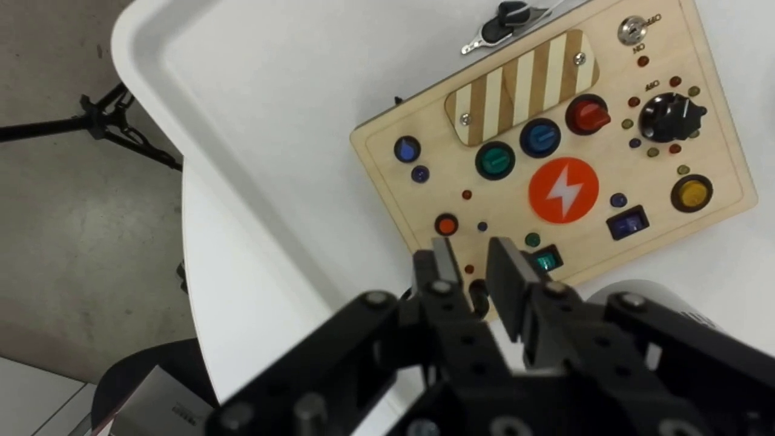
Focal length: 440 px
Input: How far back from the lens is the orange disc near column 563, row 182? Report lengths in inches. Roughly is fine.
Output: 10 in
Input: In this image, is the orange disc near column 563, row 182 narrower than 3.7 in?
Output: yes
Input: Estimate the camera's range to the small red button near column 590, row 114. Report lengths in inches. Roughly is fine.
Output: 9 in
